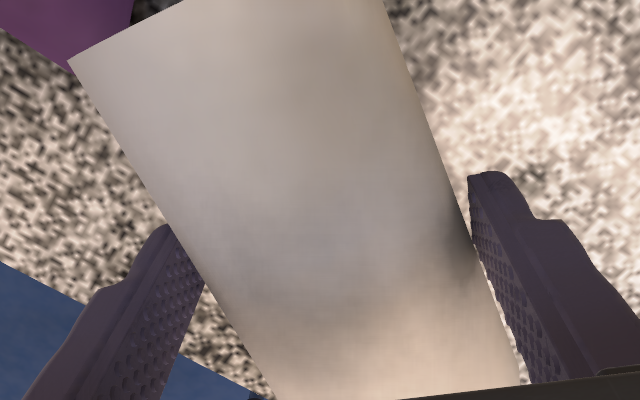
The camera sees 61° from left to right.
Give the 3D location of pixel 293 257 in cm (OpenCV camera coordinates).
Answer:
(-0.5, 1.2, 11.1)

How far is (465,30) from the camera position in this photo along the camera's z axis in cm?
19.2

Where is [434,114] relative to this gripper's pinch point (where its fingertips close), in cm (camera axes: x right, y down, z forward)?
(4.0, -4.0, 5.4)

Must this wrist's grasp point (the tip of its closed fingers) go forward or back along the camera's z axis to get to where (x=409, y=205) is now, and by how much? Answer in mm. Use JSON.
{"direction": "back", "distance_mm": 35}

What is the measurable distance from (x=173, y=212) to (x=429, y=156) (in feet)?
0.192

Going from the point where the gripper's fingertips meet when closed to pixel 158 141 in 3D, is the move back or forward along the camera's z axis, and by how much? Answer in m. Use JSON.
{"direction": "back", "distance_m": 0.048}

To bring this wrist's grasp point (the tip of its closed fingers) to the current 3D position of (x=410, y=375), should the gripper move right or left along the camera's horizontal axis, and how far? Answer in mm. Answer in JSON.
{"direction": "right", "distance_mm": 18}

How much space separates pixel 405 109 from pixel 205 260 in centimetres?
5.5

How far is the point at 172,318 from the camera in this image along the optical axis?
131 millimetres

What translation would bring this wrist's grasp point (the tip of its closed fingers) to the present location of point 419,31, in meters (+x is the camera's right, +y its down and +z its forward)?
(0.032, -0.068, 0.041)

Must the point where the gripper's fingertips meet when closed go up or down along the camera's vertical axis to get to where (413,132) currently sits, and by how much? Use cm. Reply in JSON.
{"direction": "up", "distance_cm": 2.3}

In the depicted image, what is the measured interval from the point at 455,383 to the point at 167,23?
0.102 metres

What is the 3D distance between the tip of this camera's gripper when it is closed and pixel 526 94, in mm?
100

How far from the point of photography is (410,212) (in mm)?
118

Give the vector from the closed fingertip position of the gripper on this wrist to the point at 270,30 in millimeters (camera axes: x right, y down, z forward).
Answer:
(-11, -38, -57)

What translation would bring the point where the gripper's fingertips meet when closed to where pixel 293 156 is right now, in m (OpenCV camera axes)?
(-0.008, -0.016, -0.049)

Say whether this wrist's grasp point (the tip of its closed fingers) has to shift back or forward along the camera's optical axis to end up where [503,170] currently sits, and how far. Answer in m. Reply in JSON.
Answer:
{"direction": "forward", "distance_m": 0.063}

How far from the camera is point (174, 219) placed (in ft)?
0.393

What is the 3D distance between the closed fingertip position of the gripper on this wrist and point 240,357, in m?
0.136

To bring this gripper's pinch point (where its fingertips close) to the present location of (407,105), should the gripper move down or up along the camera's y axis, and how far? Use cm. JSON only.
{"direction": "up", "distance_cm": 2.9}
